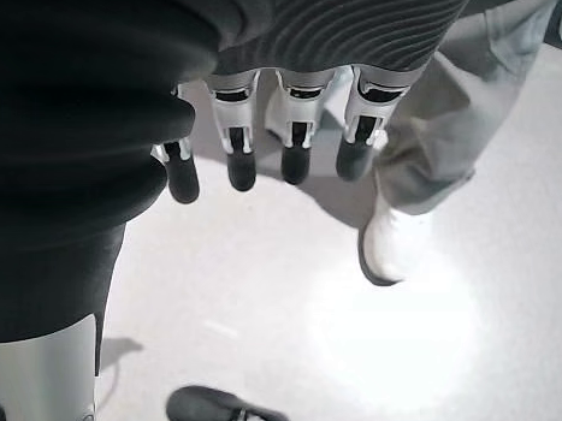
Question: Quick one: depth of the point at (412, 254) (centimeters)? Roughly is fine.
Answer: It's about 55 centimeters away.

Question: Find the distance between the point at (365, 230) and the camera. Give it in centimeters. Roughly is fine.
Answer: The point at (365, 230) sits about 59 centimeters away.

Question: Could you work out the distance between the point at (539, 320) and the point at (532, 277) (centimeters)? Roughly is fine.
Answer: ~6 centimeters

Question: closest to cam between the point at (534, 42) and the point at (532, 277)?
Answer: That would be the point at (534, 42).

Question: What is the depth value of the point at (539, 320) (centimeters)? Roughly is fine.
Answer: The point at (539, 320) sits about 55 centimeters away.

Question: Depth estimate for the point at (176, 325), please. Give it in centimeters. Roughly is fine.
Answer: Looks like 55 centimeters.

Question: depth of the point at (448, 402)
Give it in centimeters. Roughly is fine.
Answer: About 51 centimeters from the camera.

